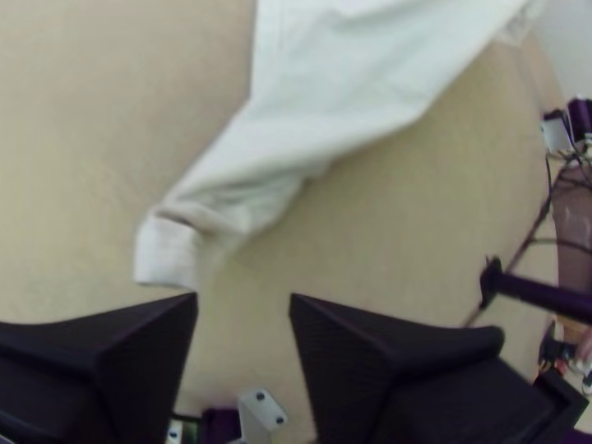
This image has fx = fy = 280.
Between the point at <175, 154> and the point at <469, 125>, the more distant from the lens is the point at <469, 125>.
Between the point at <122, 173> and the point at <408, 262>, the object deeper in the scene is the point at <408, 262>.
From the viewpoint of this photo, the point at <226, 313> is twenty-two centimetres away.
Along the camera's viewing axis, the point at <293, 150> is sixteen centimetres out.
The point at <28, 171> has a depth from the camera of sixteen centimetres.
